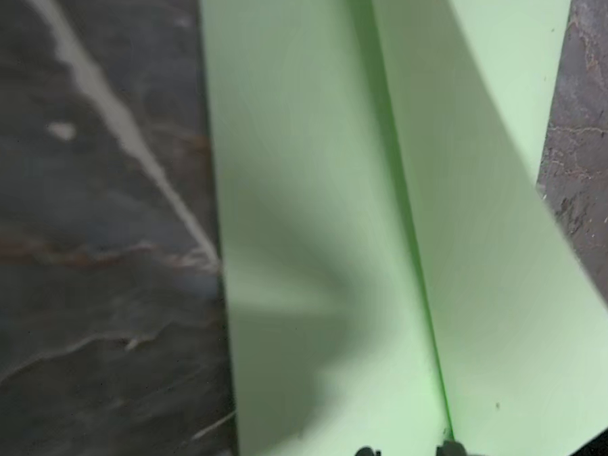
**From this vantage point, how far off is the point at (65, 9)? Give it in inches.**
2.3 in

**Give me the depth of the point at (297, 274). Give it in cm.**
8.9 cm

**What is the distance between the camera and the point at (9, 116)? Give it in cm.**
5.9 cm

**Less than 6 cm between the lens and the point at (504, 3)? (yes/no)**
no

